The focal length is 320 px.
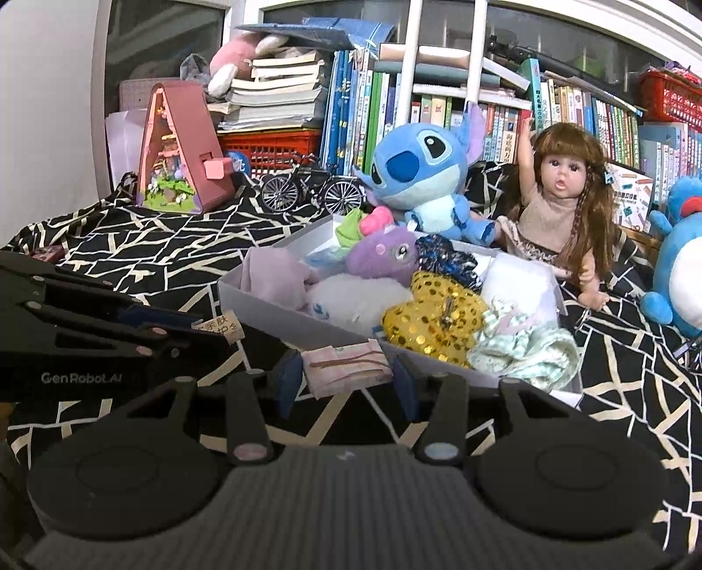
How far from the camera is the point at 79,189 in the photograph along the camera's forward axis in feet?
1.528

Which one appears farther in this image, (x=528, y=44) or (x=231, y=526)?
(x=528, y=44)

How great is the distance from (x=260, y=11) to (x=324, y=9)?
19.9 cm

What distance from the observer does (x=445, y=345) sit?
220mm

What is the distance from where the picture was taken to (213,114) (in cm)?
54.8

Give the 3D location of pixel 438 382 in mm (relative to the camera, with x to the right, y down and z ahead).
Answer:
(28, 32, 94)

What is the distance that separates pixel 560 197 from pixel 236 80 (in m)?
0.590

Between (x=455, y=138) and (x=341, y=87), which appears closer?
(x=455, y=138)

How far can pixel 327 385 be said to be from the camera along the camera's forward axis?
0.471 ft

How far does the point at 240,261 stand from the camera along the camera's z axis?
0.375 m

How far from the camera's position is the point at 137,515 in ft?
0.108

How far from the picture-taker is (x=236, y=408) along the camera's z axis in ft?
0.238

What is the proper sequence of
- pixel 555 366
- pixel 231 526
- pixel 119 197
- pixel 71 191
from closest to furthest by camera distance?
pixel 231 526 → pixel 555 366 → pixel 71 191 → pixel 119 197

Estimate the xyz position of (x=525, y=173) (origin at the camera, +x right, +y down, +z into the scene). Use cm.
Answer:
(24.6, -14.6, 38.6)

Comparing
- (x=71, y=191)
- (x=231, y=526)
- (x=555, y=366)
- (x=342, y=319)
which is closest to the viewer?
(x=231, y=526)

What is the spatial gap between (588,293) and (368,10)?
2.520 feet

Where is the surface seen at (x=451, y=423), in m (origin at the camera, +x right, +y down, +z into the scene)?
(0.024, 0.033, 0.066)

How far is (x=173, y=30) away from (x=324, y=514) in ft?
3.005

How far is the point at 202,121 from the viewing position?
0.518 metres

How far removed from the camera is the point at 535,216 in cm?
39.8

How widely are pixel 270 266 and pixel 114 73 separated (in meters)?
0.632

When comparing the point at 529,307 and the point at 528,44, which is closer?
the point at 529,307

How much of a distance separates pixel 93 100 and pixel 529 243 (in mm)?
823
